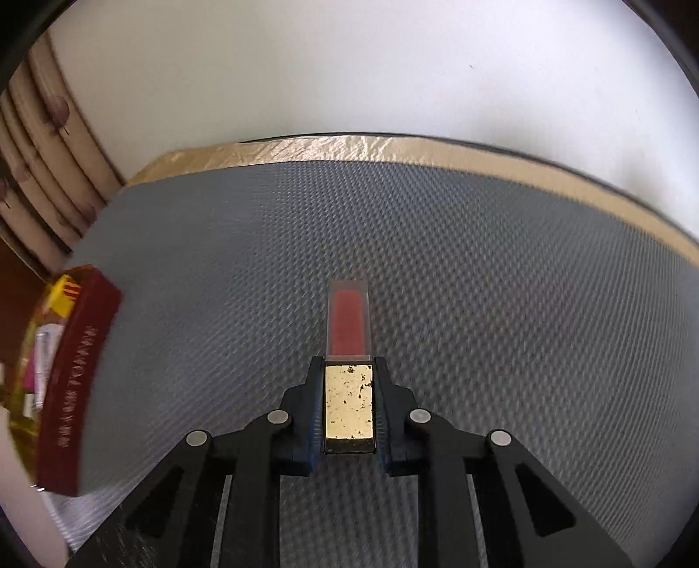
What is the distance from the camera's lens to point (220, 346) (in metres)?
0.144

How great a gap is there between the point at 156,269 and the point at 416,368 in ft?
0.765

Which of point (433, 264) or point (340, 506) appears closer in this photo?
point (340, 506)

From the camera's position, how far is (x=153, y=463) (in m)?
0.108

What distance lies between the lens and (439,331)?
0.124 metres

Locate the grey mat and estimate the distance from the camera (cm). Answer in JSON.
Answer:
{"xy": [503, 284], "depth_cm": 12.9}

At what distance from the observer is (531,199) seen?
0.523ft

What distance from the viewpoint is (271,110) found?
283 mm

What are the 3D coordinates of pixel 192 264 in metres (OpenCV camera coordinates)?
(-0.126, -0.027, 0.191)

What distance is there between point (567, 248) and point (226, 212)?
274 mm

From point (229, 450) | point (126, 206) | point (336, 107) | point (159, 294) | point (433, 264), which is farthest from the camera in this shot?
point (126, 206)

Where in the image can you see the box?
(72, 380)

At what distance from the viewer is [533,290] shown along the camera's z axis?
12.3 cm

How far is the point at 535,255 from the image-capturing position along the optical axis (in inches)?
5.28

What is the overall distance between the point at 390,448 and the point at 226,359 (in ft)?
0.359

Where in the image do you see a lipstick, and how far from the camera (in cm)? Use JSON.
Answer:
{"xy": [348, 337], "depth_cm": 10.7}

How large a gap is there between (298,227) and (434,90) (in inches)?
7.93

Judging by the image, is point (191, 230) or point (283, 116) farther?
point (283, 116)

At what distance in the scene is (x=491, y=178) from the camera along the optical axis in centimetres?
17.8

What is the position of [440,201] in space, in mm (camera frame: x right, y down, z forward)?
(64, -67, 172)
